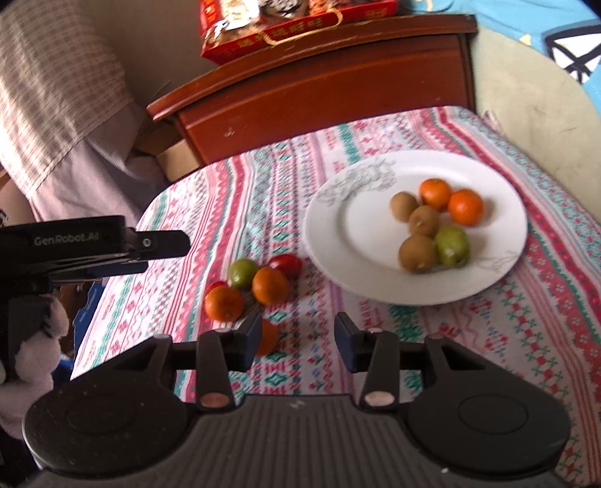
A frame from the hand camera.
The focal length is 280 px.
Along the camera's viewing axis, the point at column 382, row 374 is 0.068m out.
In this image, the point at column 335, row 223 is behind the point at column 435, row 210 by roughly 0.055m.
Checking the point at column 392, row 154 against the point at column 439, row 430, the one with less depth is the point at column 439, row 430.
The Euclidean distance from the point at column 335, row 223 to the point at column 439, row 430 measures 0.222m.
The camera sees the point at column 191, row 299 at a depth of 0.262m.
